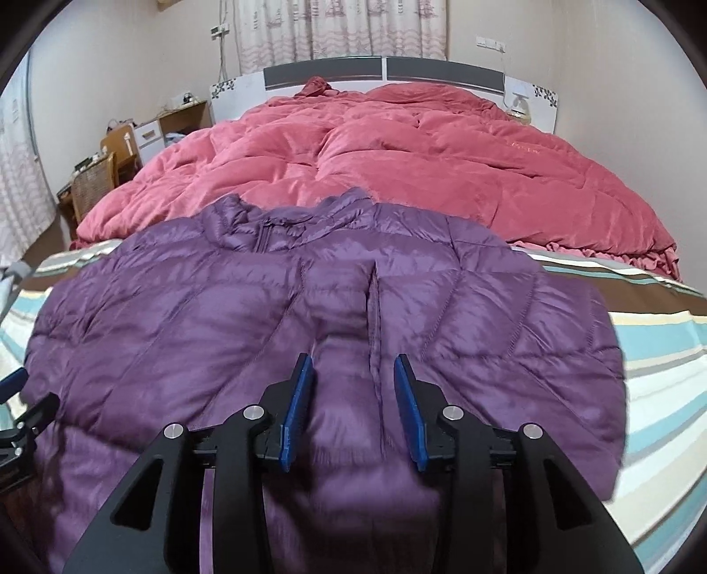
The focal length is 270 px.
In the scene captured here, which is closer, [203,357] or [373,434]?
[373,434]

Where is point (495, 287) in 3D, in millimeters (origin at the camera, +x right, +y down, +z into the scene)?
(87, -5, 153)

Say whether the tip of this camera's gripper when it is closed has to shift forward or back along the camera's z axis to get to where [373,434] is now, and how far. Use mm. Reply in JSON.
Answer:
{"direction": "back", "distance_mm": 36}

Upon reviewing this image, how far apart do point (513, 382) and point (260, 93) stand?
2.326 metres

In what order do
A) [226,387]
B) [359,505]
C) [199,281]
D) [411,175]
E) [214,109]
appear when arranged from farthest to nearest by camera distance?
[214,109], [411,175], [199,281], [226,387], [359,505]

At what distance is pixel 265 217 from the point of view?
0.239 m

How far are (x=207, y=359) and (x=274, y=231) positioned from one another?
0.460 feet

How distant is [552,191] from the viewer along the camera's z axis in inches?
16.83

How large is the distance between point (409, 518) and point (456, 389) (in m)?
0.062

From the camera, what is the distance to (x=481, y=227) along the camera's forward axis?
216mm

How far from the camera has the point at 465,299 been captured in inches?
5.86

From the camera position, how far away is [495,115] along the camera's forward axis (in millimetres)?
1143

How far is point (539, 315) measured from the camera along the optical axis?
0.132m

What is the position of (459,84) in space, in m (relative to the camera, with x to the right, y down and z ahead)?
(0.758, -1.534, 1.415)

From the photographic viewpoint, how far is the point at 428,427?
0.072 meters

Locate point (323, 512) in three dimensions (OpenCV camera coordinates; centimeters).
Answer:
(-1.1, 7.6, 7.2)

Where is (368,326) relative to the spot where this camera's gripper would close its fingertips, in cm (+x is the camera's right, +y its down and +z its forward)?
(0.6, -2.1, 0.8)

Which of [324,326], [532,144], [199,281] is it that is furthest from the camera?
[532,144]

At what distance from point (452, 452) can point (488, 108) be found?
1867 mm

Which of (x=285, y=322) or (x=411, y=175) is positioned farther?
(x=411, y=175)

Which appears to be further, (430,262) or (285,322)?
(430,262)

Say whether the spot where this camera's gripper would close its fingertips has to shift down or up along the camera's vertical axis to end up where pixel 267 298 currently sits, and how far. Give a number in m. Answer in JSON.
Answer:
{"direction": "up", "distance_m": 0.035}

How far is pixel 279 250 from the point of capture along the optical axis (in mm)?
210

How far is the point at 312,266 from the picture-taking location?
16.9 centimetres

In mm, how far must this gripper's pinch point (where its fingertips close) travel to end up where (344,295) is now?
41

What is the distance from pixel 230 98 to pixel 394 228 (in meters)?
2.318
